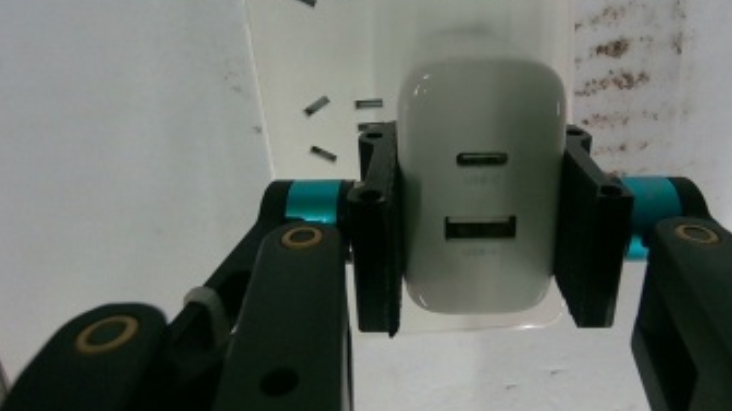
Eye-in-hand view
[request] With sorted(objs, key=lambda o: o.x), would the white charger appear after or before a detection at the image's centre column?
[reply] After.
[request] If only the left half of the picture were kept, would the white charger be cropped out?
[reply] Yes.
